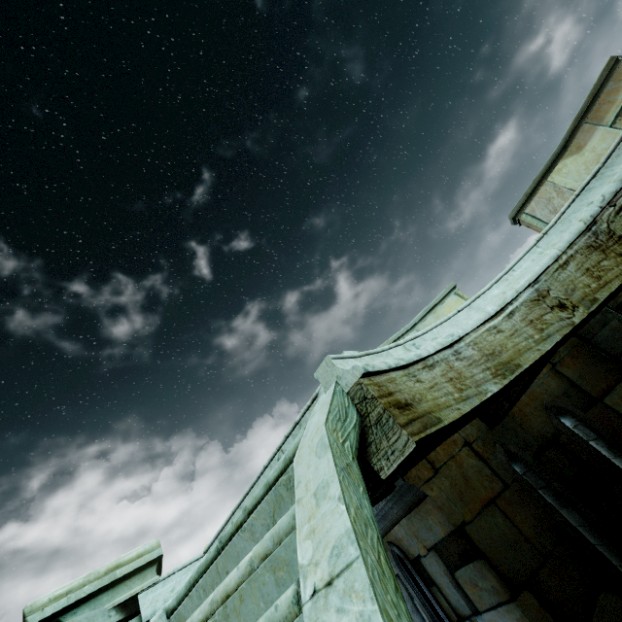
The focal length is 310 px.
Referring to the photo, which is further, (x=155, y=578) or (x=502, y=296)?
(x=155, y=578)

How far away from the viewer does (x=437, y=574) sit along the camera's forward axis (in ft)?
13.3

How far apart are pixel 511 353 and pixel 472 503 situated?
9.33ft

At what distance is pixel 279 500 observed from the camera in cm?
181

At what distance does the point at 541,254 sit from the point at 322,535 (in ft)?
8.67

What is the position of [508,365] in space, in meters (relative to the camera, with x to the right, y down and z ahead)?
(1.34, 0.37, 2.11)

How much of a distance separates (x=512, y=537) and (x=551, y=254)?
3400mm

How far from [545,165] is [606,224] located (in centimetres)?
328

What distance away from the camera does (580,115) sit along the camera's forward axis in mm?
4363

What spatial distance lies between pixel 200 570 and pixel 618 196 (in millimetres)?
3960

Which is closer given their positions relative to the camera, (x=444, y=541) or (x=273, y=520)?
(x=273, y=520)

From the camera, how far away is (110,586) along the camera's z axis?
2.50 meters

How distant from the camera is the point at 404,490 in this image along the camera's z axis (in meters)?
4.18

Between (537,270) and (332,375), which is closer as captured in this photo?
(332,375)

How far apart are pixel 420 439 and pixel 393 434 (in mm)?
126

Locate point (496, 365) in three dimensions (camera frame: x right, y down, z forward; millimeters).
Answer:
(1259, 373, 2115)

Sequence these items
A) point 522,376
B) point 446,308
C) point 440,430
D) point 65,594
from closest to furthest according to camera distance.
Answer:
point 440,430 → point 522,376 → point 65,594 → point 446,308

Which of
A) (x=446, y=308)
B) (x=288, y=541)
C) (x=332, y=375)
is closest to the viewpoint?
(x=288, y=541)

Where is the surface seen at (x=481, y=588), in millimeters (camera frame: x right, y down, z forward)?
(1974, 3212, 3600)

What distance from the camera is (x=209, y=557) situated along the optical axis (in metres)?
2.11

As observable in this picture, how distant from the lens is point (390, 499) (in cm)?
436

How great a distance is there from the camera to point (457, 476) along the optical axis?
414 centimetres

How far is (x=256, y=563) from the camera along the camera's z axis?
1475mm
